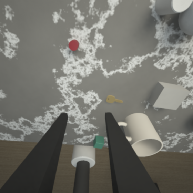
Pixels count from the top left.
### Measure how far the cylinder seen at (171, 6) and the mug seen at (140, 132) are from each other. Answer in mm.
223 mm.

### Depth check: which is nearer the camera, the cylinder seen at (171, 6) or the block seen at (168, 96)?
The cylinder.

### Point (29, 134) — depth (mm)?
341 mm.

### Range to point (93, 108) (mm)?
285 mm.

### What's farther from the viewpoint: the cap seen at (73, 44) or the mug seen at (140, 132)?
The mug.

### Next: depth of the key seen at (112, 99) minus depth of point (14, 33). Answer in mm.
77 mm.

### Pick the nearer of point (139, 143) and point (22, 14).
Point (22, 14).

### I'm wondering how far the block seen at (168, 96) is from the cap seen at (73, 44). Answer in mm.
216 mm.

